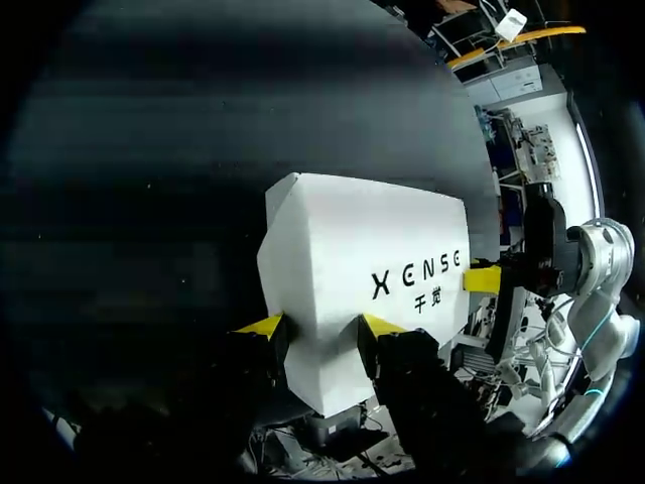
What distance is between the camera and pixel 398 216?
12.8 cm

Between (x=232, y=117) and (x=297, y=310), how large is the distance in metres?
0.123

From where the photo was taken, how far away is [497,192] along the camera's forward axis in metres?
2.832

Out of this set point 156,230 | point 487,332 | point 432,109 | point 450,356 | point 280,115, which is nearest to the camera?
point 156,230

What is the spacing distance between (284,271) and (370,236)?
0.049m

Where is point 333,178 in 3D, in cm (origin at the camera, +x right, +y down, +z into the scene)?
(0.4, -2.9, 10.2)

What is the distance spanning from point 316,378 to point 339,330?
0.104 ft

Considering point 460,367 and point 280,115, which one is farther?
point 460,367

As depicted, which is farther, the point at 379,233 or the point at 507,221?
the point at 507,221

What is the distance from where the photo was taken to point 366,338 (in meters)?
0.090

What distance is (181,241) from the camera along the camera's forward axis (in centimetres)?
9.7

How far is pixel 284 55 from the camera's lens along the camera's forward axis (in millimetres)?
133

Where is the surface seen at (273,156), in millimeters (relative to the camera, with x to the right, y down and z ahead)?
(-33, -52, 128)

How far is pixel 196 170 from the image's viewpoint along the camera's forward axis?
0.101 meters

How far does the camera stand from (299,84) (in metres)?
0.140

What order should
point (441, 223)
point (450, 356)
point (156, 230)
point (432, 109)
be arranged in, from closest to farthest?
point (156, 230), point (441, 223), point (432, 109), point (450, 356)

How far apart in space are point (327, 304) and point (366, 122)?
0.540 feet

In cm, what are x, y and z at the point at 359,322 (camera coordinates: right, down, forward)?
(1.8, 4.4, 10.3)

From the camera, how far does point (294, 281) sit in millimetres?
99

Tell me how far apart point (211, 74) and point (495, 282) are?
29.6 cm

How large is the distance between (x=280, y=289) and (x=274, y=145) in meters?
0.091

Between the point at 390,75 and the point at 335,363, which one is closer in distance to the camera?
the point at 335,363

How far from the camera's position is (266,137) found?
12.6cm
